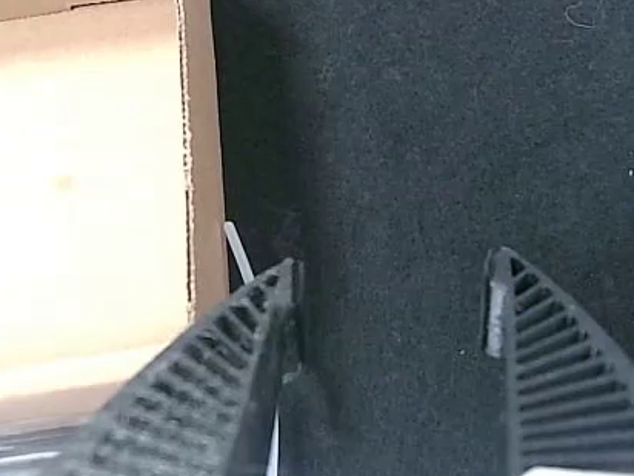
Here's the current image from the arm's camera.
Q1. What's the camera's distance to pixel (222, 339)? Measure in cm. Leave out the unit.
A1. 11.4

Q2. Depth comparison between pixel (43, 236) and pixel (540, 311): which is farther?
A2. pixel (43, 236)

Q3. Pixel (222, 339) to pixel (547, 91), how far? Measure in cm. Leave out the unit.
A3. 14.9

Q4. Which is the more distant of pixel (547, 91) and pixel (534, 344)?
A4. pixel (547, 91)

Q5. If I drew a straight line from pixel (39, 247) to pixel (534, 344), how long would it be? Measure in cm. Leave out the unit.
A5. 16.3

